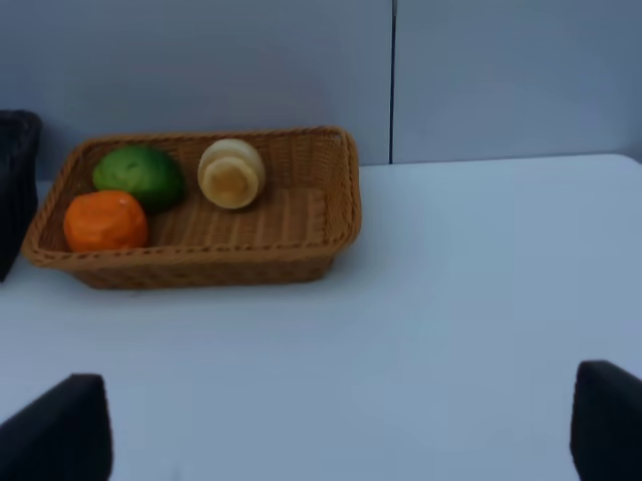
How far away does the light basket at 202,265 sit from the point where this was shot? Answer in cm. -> 51.7 centimetres
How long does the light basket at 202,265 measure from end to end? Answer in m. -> 0.302 metres
